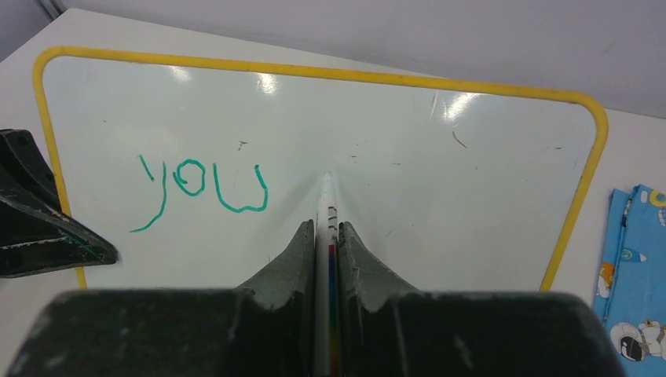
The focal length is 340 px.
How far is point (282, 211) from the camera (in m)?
0.227
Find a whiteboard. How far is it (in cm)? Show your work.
Location: (195, 141)
Edge pixels: (52, 164), (579, 209)
Size in the image = sqrt((579 - 52)**2 + (209 - 164)**2) = 529 px
True size ~ 34.6 cm
Distance from the camera = focal length * true size / size in the image = 340 * 34.6 / 529 = 22.2 cm
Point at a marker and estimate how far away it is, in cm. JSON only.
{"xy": [327, 329], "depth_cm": 9.9}
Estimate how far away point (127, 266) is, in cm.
25.2
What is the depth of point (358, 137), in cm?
20.6
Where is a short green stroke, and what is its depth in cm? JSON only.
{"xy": [181, 182], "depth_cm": 22.6}
